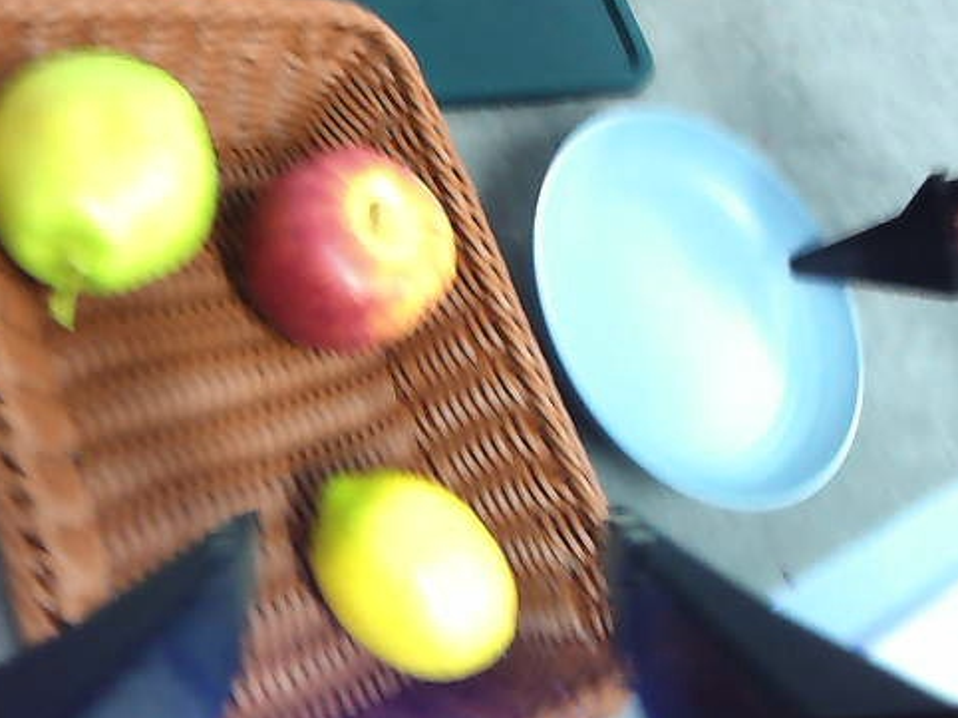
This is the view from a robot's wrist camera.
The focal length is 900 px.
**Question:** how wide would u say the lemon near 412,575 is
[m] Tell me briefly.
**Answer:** The breadth of the lemon near 412,575 is about 0.081 m.

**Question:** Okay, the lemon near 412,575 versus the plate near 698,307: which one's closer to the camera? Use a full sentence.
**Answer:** In the comparison between the lemon near 412,575 and the plate near 698,307, the closer to the camera is the lemon.

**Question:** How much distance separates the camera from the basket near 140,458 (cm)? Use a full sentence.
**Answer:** Looking through the camera, the basket near 140,458 is about 31.2 cm away.

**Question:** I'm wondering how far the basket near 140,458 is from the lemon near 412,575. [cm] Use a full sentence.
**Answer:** The real-world distance between the lemon near 412,575 and the basket near 140,458 is approximately 10.4 cm.

